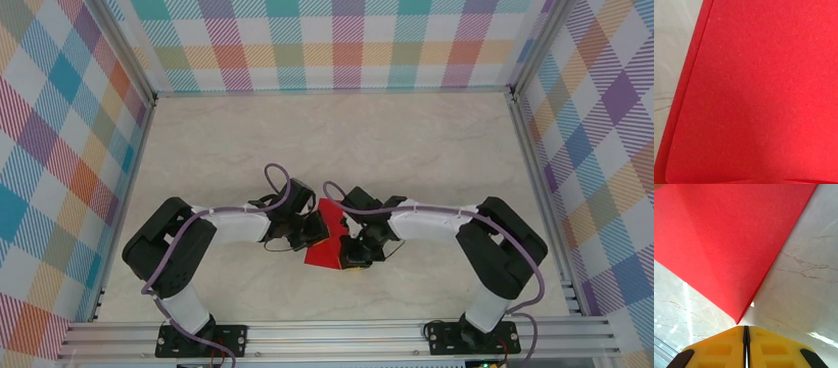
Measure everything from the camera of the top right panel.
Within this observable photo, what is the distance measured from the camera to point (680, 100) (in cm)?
6.3

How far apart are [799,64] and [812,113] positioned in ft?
0.061

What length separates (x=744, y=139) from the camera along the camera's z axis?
76mm

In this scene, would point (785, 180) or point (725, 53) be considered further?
point (785, 180)

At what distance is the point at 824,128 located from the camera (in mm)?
94

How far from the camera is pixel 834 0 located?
0.080 m

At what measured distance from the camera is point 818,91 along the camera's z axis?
3.44 inches

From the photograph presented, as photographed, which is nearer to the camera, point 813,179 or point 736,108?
point 736,108

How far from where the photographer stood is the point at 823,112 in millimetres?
92

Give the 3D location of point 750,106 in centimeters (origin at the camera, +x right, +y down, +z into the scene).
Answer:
(0.1, 0.4, 7.5)

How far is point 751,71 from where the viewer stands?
7.2 centimetres

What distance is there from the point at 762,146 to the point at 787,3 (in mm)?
41

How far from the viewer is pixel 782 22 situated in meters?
0.073

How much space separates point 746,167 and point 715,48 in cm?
3.6

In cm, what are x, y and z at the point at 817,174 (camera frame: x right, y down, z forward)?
(2.7, 3.1, 9.9)

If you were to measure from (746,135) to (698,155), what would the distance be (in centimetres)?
1.5

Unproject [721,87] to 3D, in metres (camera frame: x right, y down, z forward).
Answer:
(-0.006, -0.001, 0.068)

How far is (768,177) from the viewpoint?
0.086 metres

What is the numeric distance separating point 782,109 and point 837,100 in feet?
0.082
